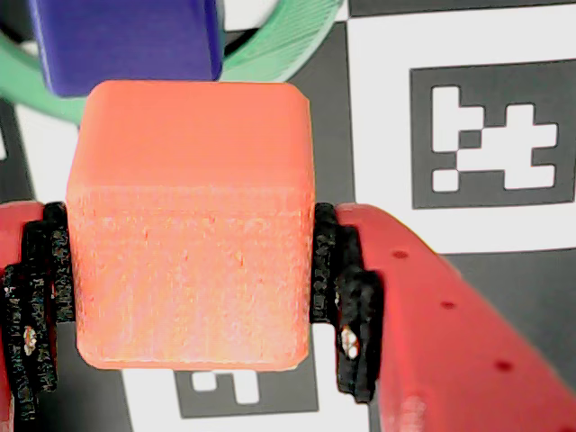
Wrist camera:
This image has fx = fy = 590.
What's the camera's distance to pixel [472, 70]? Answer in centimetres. about 11.5 centimetres
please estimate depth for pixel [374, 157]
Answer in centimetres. about 12.3 centimetres
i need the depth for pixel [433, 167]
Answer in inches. about 4.9 inches
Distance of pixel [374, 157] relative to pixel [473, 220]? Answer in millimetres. about 26 millimetres
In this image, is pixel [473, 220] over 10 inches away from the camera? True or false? false
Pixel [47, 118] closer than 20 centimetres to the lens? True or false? true
